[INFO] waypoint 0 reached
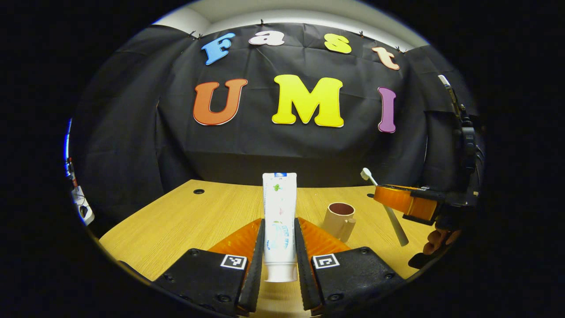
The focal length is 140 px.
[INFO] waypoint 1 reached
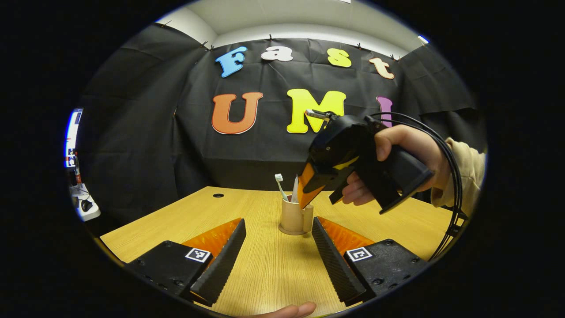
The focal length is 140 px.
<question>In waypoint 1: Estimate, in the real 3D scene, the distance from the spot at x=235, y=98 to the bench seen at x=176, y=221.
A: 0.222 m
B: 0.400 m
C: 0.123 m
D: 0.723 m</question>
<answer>D</answer>
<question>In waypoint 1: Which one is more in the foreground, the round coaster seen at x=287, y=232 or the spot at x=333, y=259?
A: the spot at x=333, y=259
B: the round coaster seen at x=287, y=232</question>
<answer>A</answer>
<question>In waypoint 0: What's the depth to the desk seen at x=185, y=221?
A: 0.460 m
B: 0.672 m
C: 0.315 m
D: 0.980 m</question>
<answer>C</answer>
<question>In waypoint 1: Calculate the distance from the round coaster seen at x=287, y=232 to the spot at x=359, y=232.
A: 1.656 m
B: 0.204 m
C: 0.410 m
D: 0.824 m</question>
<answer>B</answer>
